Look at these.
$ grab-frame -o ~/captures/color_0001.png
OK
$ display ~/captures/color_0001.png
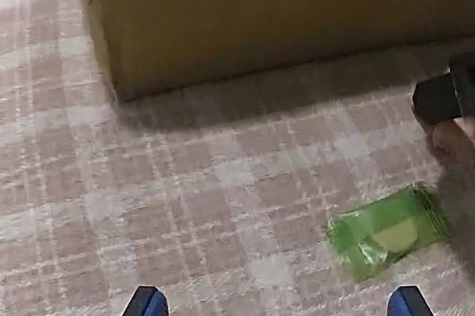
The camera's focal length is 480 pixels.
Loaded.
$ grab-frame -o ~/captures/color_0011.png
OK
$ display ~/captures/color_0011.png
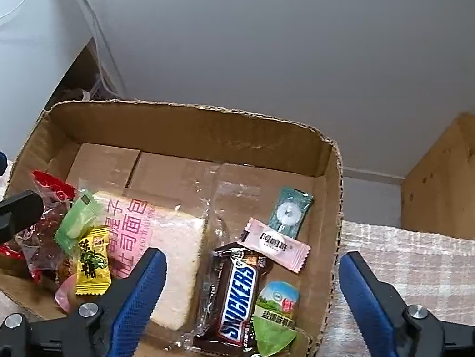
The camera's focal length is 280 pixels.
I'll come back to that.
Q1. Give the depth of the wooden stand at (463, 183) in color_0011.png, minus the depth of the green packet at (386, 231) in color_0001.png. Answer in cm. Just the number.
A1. 35.8

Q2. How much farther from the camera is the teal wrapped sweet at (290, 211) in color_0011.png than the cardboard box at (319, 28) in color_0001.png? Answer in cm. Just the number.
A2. 2.8

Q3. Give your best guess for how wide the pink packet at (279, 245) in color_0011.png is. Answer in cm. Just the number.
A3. 2.0

